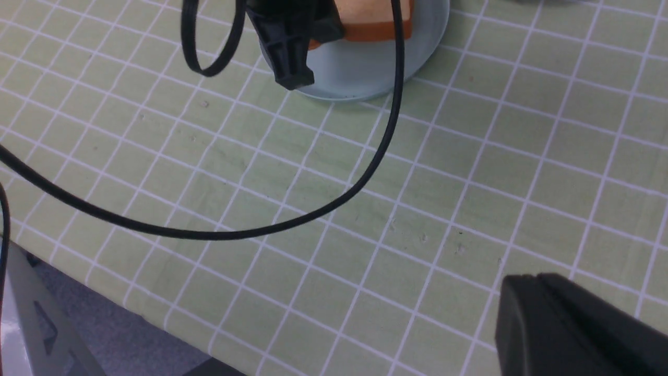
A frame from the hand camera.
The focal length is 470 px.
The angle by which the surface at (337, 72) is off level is 2°.
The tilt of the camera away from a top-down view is 24°.
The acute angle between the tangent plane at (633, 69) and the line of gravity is 90°.
